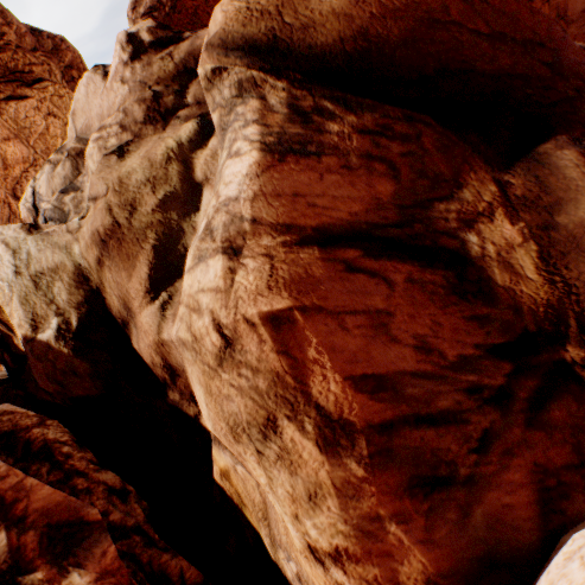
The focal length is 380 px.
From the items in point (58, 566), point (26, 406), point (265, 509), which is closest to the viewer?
point (58, 566)

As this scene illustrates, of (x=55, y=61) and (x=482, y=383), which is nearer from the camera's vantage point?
(x=482, y=383)

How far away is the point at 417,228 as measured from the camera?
5.36 meters

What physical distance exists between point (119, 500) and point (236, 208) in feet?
17.3

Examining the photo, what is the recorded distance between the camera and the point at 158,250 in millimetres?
6437

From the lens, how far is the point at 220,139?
5944 mm

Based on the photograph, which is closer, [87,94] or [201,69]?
[201,69]

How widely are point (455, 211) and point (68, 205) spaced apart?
951cm

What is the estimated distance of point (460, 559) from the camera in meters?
3.67

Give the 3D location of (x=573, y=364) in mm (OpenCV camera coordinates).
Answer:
(3448, 914, 4814)

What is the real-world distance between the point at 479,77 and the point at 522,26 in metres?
1.24

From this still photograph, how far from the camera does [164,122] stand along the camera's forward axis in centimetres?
798

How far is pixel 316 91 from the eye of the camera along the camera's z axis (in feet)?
18.8

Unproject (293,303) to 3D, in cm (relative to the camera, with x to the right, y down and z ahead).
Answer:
(0, 12, 367)

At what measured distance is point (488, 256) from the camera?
529cm

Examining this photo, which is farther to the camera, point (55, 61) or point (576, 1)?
point (55, 61)

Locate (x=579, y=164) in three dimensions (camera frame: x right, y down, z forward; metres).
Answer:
(3.84, -1.69, 5.49)

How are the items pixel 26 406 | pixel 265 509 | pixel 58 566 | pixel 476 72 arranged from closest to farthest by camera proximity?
pixel 58 566 → pixel 265 509 → pixel 476 72 → pixel 26 406

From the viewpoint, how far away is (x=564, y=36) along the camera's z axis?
658 centimetres

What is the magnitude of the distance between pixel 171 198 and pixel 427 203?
164 inches

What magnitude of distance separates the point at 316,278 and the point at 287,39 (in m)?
3.93

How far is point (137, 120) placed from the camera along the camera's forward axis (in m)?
8.24

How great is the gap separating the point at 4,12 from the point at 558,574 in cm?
3781
